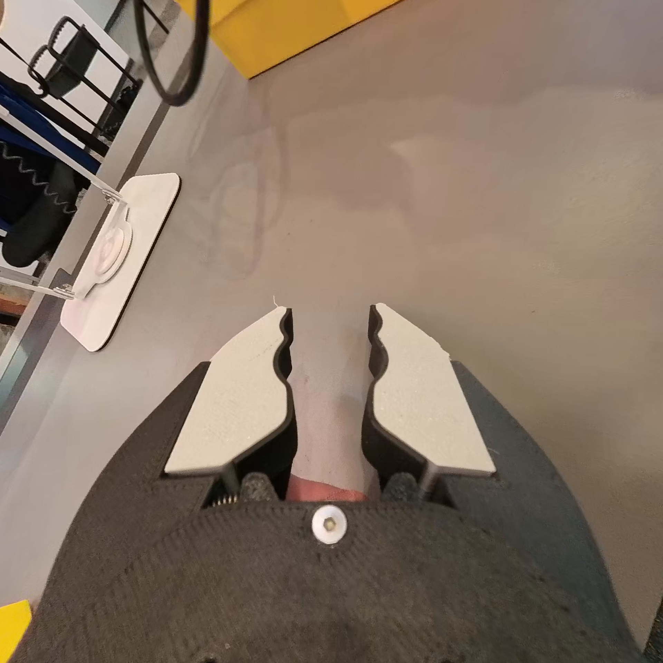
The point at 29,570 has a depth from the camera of 25.5 cm.
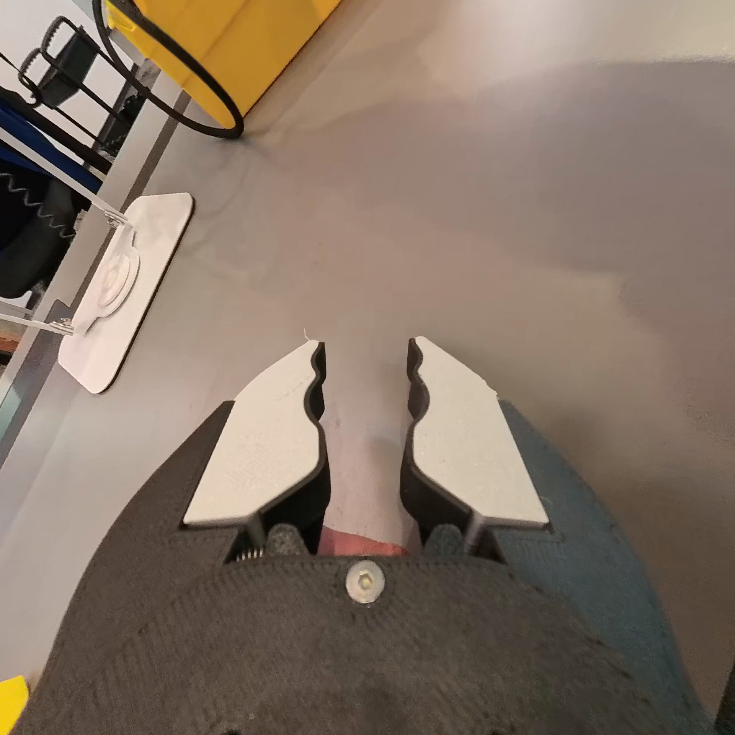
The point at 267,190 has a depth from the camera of 26.0 cm.
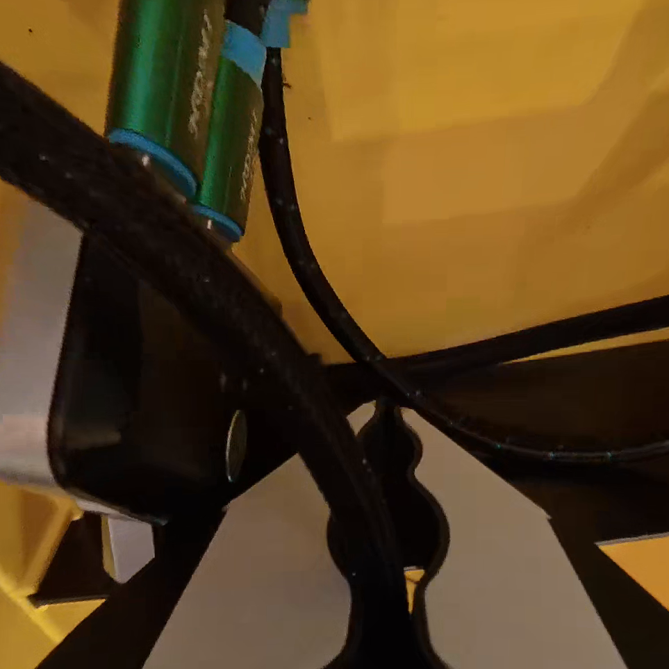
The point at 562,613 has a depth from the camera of 6.8 cm.
